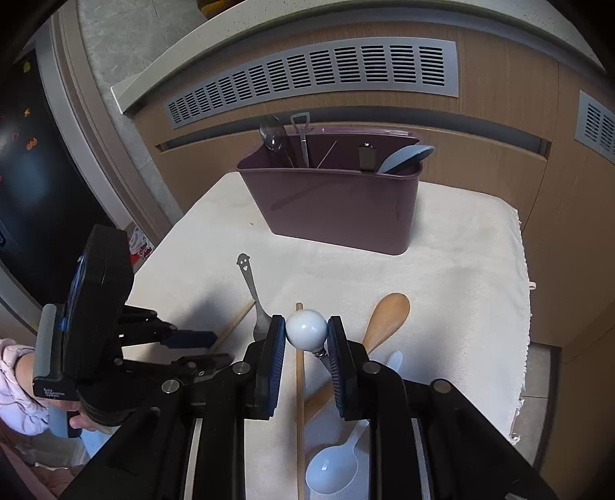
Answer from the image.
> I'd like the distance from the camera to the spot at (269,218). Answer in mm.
about 286 mm
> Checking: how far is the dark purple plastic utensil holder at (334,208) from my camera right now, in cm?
about 22.8 cm
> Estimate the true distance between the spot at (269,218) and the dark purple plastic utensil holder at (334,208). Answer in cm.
about 9.4 cm
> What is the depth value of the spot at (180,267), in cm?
about 31.9 cm
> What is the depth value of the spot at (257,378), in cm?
about 7.2 cm
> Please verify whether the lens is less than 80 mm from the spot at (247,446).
nope
